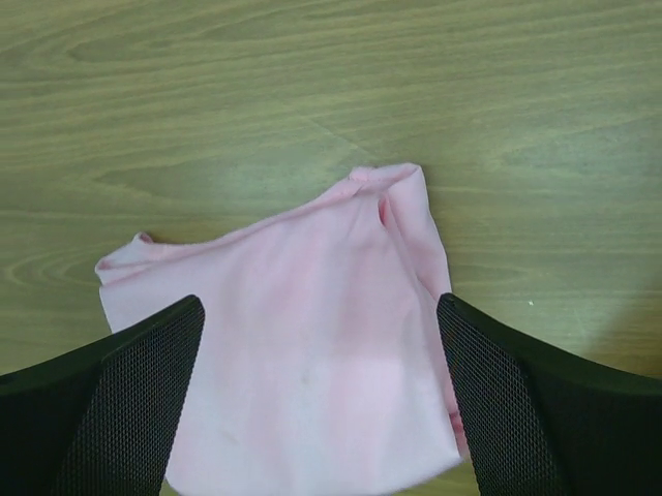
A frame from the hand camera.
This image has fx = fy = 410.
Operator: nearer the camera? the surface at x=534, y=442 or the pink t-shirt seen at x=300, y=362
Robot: Should be the surface at x=534, y=442.
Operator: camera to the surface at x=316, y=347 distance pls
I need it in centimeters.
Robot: It's roughly 27 cm from the lens.
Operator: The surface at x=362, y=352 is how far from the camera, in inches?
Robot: It's about 10 in away.
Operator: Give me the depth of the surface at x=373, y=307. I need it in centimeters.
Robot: Approximately 25 cm.
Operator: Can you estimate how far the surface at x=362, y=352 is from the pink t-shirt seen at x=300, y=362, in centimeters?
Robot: Roughly 5 cm in a straight line.
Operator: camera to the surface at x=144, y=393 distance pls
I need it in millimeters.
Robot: Estimated at 104 mm.
